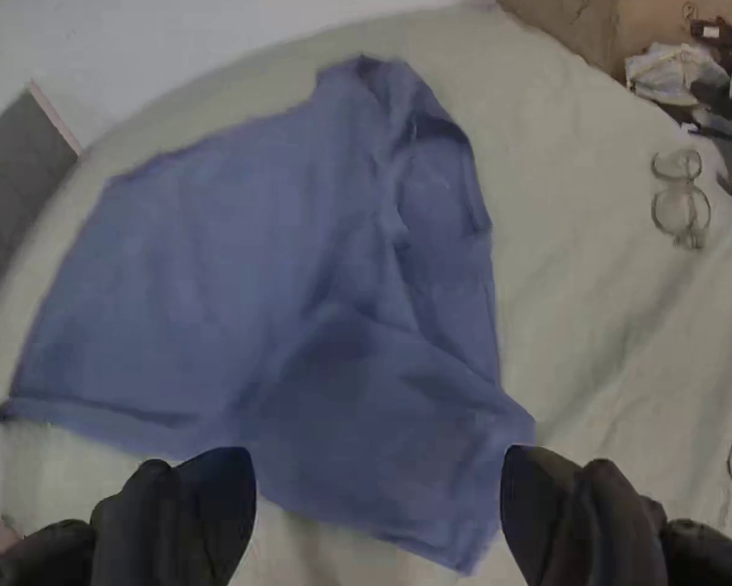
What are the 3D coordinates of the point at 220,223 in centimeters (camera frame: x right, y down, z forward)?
(-16.1, -7.8, 36.1)

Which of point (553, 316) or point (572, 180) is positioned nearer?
point (553, 316)

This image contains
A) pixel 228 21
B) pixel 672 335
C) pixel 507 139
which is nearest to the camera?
pixel 672 335

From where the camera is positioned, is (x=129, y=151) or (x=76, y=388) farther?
(x=129, y=151)

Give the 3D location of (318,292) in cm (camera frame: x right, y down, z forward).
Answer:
(-3.8, -0.1, 27.3)

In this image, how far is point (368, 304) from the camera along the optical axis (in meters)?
0.252

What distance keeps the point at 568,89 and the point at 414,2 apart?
0.670 metres

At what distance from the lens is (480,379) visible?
0.653ft

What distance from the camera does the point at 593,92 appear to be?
36.0 centimetres

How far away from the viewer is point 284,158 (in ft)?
1.314

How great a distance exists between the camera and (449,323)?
0.227m

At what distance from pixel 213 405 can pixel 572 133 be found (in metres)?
0.442

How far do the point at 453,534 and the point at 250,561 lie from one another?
13.3 centimetres

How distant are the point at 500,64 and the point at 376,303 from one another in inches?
18.02

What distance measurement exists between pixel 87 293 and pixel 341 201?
0.365 m

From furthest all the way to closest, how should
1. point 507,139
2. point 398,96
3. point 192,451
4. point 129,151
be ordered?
point 129,151
point 398,96
point 507,139
point 192,451

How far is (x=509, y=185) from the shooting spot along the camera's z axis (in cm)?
29.3

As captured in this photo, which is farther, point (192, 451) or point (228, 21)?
point (228, 21)

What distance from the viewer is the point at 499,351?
0.214 metres

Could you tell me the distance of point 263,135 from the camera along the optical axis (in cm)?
45.2

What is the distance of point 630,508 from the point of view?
0.166ft

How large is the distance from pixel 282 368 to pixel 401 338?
0.292 feet

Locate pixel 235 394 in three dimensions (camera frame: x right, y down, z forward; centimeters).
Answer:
(-9.9, 7.5, 24.3)
